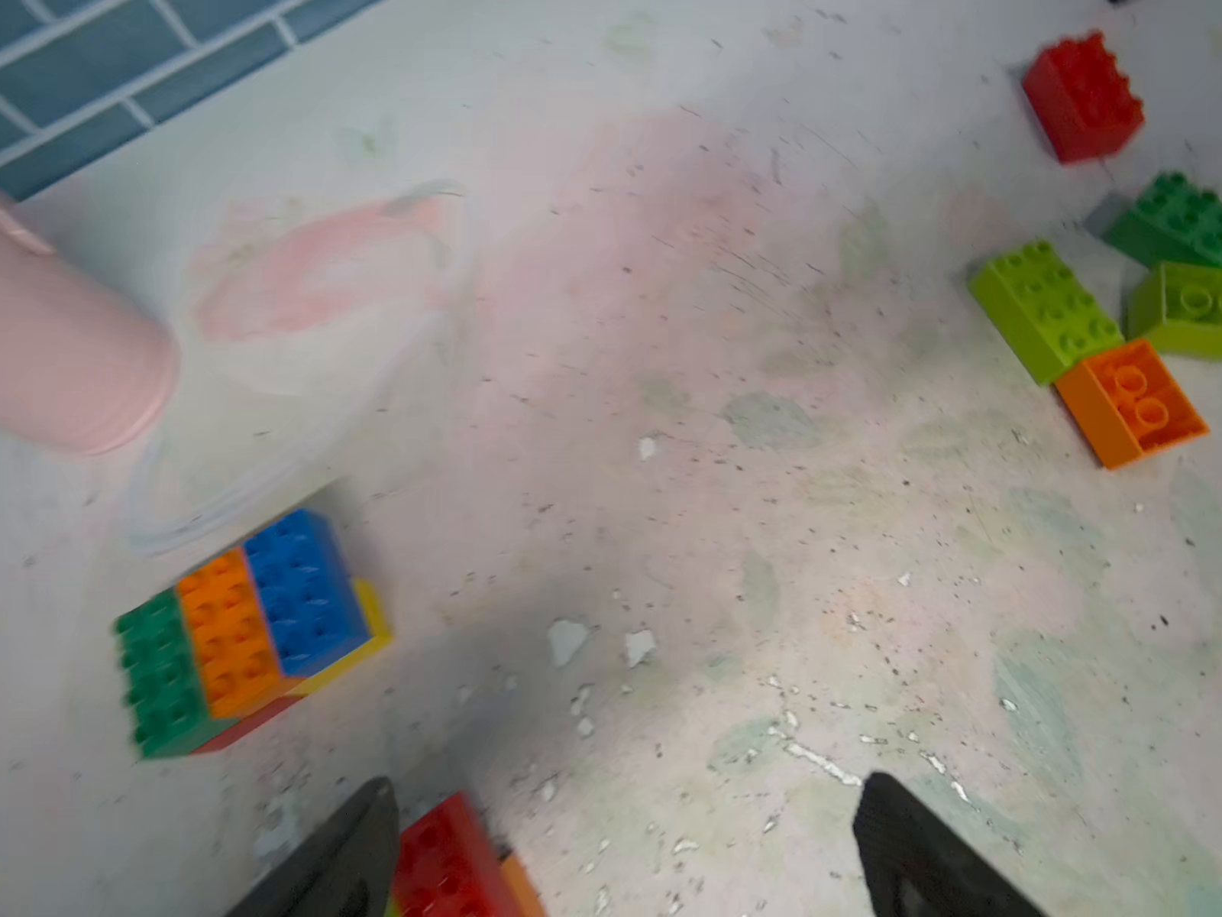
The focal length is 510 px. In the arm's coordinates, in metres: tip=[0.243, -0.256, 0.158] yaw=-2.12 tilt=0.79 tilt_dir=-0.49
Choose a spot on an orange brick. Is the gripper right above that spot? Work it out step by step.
Orange brick: pixel (1135, 415)
Going straight down, the gripper lands at: (646, 717)
Error right in the image ≈ 0.221 m
Error up in the image ≈ 0.120 m
Image right, in the arm's axes = (cos(yaw), sin(yaw)) = (cos(-2.12), sin(-2.12)) = (-0.522, -0.853)
Image up, in the arm's axes = (-sin(yaw), cos(yaw)) = (0.853, -0.522)
Move = error right * image right + error up * image up = 0.221 * (-0.522, -0.853) + 0.120 * (0.853, -0.522) = (-0.013, -0.251) m
Goal = tip + move = (0.243, -0.256) + (-0.013, -0.251) = (0.230, -0.507) m
Length of the move = sqrt((-0.013)^2 + (-0.251)^2) = 0.251 m
Lined up (within 0.02 m)? 0.251 >= 0.02, so no
